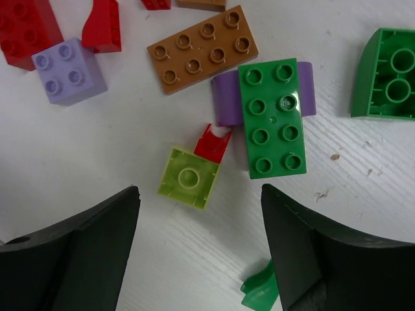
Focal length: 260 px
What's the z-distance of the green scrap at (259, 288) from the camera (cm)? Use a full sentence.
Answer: As far as I can tell, the green scrap at (259, 288) is 16.6 cm from the camera.
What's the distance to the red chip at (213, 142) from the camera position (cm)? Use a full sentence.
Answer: Seen from the camera, the red chip at (213, 142) lies at a depth of 15.5 cm.
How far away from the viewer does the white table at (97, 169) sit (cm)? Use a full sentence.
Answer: The picture puts the white table at (97, 169) at a depth of 18.1 cm.
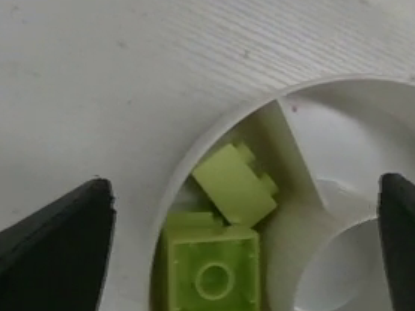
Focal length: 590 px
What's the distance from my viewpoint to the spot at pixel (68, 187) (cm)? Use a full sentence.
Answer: The depth of the spot at pixel (68, 187) is 28.5 cm.
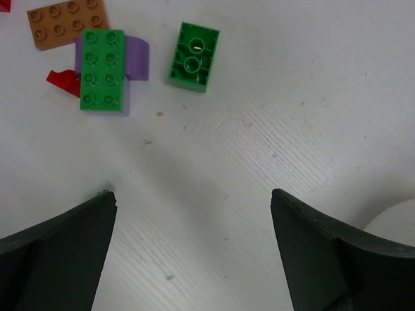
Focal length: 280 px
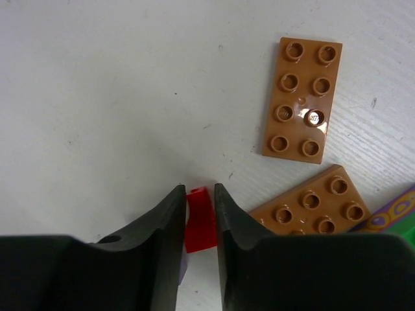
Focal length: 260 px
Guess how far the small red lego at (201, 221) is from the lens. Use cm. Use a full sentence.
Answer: Looking through the camera, the small red lego at (201, 221) is about 14.7 cm away.
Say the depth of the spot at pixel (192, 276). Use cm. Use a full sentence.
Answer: Along the camera's viewing axis, the spot at pixel (192, 276) is 15.8 cm out.
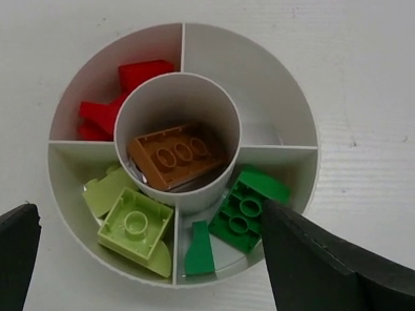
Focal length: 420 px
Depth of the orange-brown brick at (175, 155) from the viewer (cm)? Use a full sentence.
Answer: From the viewpoint of this photo, the orange-brown brick at (175, 155) is 23.7 cm away.
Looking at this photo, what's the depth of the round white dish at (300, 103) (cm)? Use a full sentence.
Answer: As far as I can tell, the round white dish at (300, 103) is 23.3 cm from the camera.
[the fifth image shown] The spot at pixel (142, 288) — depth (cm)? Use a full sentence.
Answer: The distance from the camera to the spot at pixel (142, 288) comes out to 29.3 cm.
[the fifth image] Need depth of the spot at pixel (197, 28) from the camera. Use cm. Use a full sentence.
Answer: Seen from the camera, the spot at pixel (197, 28) lies at a depth of 24.1 cm.
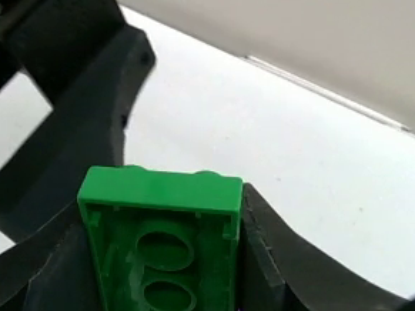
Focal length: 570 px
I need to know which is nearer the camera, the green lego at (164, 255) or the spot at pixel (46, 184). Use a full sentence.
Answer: The nearer to the camera, of the green lego at (164, 255) and the spot at pixel (46, 184), is the green lego at (164, 255).
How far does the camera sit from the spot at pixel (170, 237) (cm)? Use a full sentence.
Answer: Seen from the camera, the spot at pixel (170, 237) lies at a depth of 12.1 cm.
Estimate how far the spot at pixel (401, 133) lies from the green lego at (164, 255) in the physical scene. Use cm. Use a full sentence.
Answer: As the crow flies, the green lego at (164, 255) to the spot at pixel (401, 133) is 59.9 cm.
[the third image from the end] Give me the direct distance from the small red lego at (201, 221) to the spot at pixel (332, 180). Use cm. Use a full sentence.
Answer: The direct distance between the small red lego at (201, 221) and the spot at pixel (332, 180) works out to 7.4 cm.
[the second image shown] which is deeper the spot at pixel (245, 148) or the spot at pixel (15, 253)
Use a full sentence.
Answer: Checking the spot at pixel (245, 148) against the spot at pixel (15, 253), the farther from the camera turns out to be the spot at pixel (245, 148).
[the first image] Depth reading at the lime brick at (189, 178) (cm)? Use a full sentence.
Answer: As far as I can tell, the lime brick at (189, 178) is 15.6 cm from the camera.
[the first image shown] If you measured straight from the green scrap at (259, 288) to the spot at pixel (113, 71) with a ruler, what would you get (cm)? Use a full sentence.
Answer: As the crow flies, the green scrap at (259, 288) to the spot at pixel (113, 71) is 17.4 cm.
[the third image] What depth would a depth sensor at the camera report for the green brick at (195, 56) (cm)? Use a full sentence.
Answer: The green brick at (195, 56) appears at a camera distance of 22.7 cm.
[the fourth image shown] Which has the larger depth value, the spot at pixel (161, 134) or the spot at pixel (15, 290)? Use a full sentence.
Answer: As for the spot at pixel (161, 134) and the spot at pixel (15, 290), the farther away is the spot at pixel (161, 134).
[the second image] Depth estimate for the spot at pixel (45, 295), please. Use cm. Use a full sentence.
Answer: The distance from the camera to the spot at pixel (45, 295) comes out to 11.0 cm.
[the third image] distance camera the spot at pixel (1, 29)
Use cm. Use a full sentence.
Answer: In camera coordinates, the spot at pixel (1, 29) has a depth of 23.9 cm.
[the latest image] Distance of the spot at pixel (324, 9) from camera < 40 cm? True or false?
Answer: false
